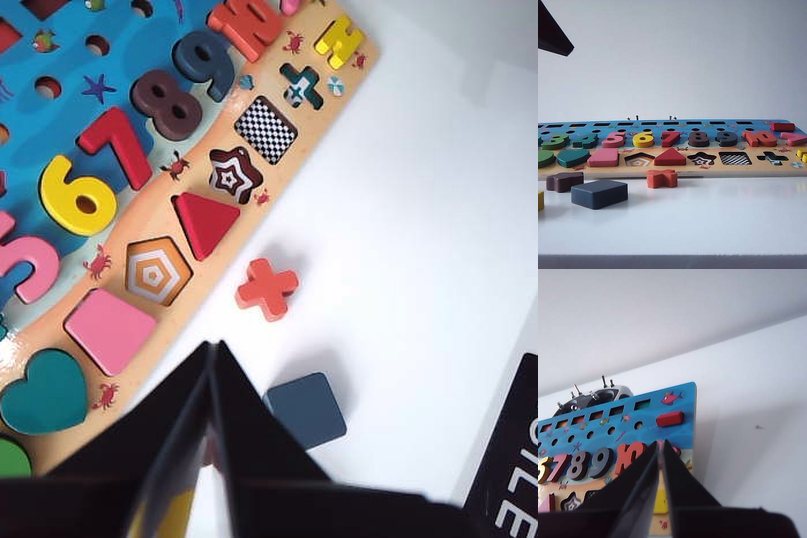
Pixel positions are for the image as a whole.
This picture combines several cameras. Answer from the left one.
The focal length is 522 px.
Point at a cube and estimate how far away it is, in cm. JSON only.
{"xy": [306, 409], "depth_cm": 28.1}
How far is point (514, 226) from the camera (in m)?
0.373
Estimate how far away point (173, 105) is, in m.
0.309
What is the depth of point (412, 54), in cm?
42.1
